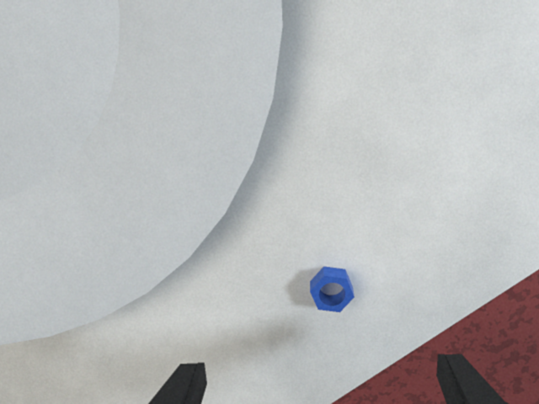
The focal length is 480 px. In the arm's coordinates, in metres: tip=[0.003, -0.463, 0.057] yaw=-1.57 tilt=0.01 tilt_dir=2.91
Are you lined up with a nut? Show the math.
Nut: at (333, 300)
Where the gripper would land: (319, 299)
Gap right in the image ≈ 0.005 m
Gap up in the image ≈ 0.003 m
Image right, in the arm's axes = (cos(yaw), sin(yaw)) = (cos(-1.57), sin(-1.57)) = (0.001, -1.000)
Image up, in the arm's axes = (-sin(yaw), cos(yaw)) = (1.000, 0.001)
Move = gap right × image right + gap up × image up = 0.005 × (0.001, -1.000) + 0.003 × (1.000, 0.001) = (0.003, -0.005) m
Target = tip + move = (0.003, -0.463) + (0.003, -0.005) = (0.006, -0.468) m
Length of the move = √(0.003² + (-0.005)²) = 0.006 m
Lined up (within 0.02 m)? 0.006 < 0.02, so yes
